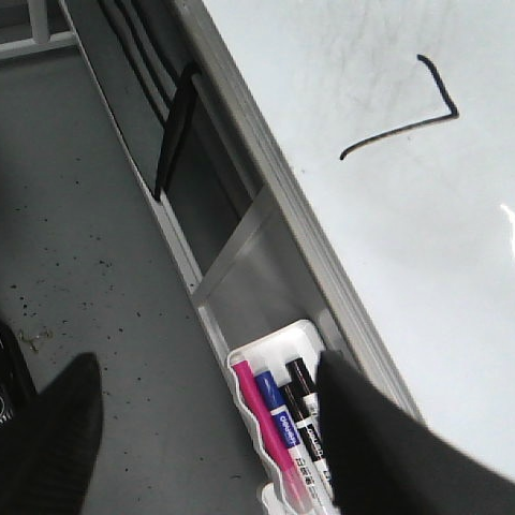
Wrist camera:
lateral and vertical gripper move to the marker seen at [297, 494] = Right 2.7 inches, then down 10.1 inches
